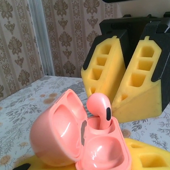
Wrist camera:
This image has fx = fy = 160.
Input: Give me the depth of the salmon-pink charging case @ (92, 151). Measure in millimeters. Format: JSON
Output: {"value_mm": 71}
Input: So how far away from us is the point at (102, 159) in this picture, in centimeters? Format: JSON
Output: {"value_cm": 6.8}
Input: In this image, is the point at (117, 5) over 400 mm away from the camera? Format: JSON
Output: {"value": true}
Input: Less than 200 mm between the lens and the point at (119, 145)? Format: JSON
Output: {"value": true}
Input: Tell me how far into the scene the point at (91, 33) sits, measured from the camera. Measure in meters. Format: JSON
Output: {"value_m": 0.675}
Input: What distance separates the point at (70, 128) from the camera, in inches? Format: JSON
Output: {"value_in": 2.9}
